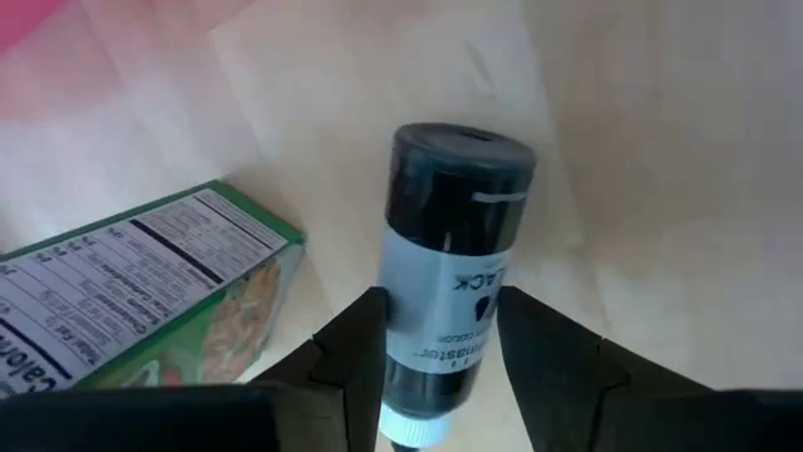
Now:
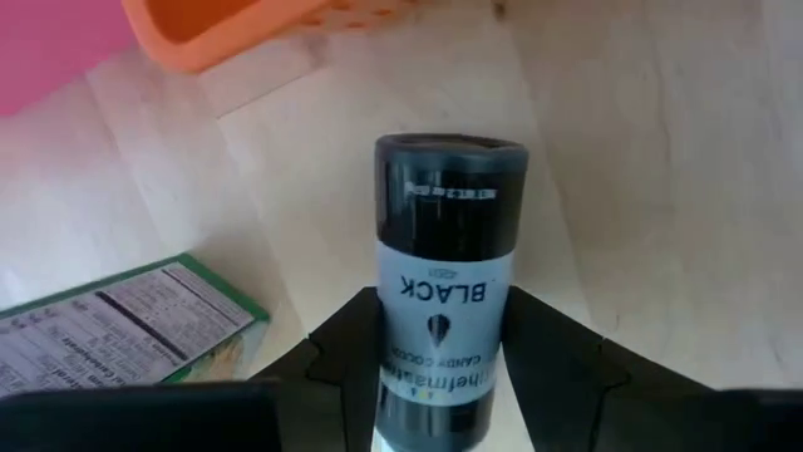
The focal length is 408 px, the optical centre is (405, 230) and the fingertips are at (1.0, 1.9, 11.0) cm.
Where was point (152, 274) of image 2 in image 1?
[184, 201]
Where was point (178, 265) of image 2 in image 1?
[210, 192]
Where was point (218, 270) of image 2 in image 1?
[250, 192]
